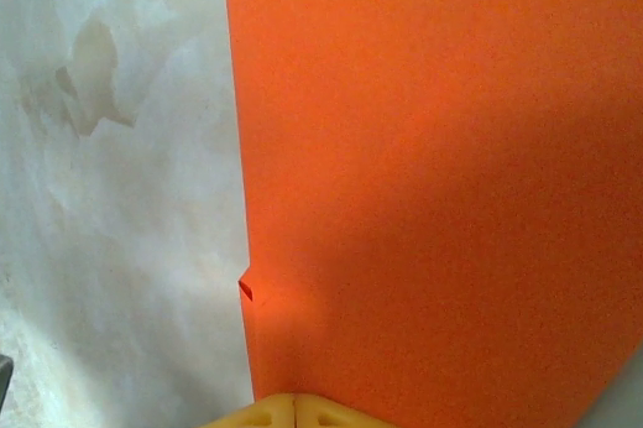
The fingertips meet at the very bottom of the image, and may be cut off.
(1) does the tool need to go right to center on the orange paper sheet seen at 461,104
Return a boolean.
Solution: True
